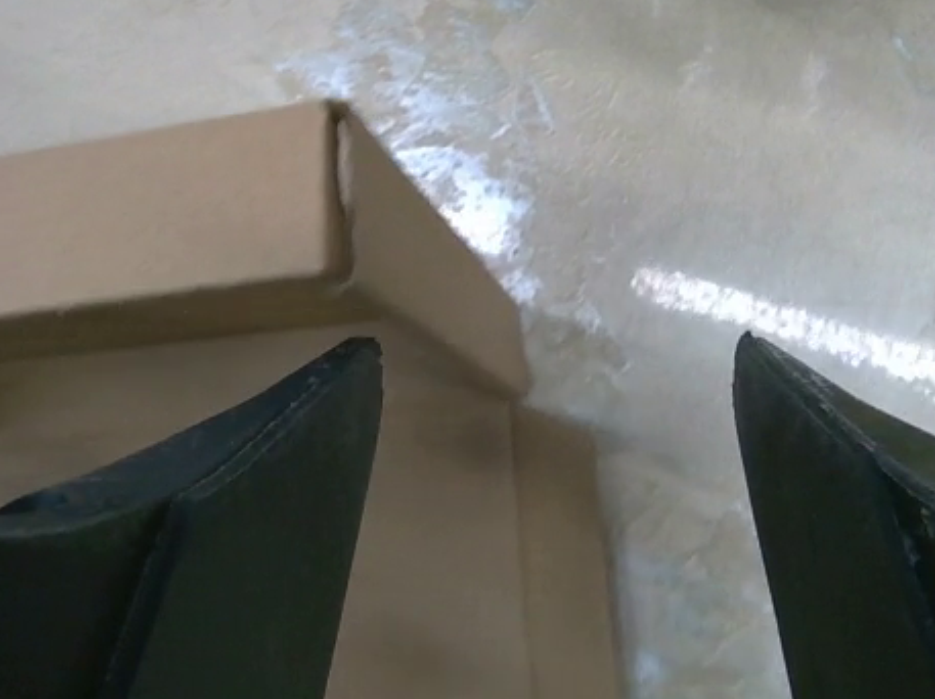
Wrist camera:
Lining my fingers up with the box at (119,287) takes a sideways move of 6.8 centimetres left.
